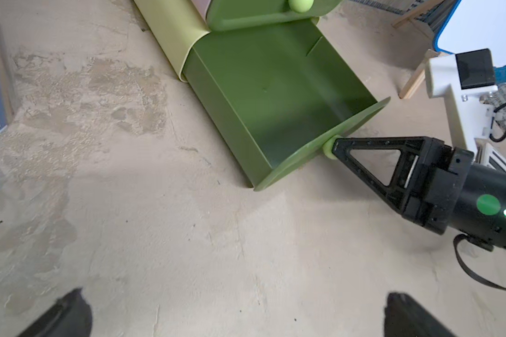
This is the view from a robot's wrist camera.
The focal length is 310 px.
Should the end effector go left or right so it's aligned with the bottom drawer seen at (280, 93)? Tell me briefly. Easy: right.
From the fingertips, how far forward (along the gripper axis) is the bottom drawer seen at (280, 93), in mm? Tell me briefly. 299 mm along the approach axis.
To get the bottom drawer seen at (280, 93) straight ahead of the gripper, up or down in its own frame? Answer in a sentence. Move the gripper down.
